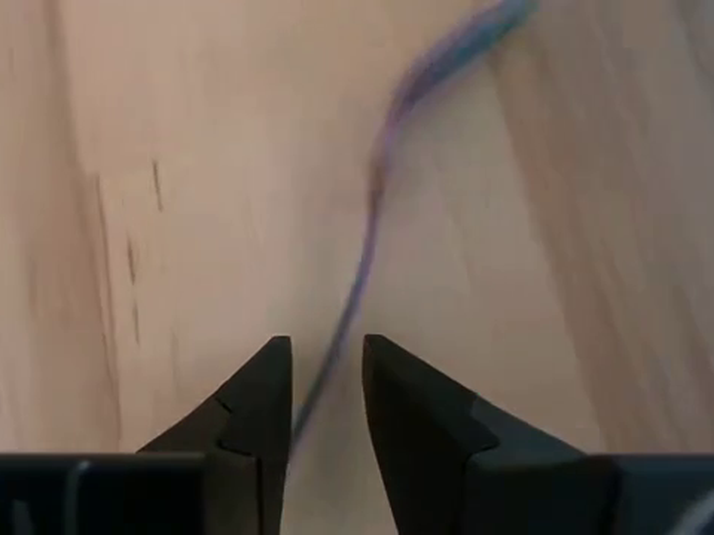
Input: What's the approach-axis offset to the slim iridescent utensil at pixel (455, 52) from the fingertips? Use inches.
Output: The axial distance from the jaws to the slim iridescent utensil at pixel (455, 52) is 1.7in.
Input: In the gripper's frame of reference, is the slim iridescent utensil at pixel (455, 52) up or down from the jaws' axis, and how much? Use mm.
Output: For the arm to point straight at the slim iridescent utensil at pixel (455, 52), its up/down shift in the tool frame is 65mm up.
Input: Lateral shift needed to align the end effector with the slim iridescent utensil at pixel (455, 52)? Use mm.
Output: To be in line with the slim iridescent utensil at pixel (455, 52), the fingertips should slide 33mm to the right.
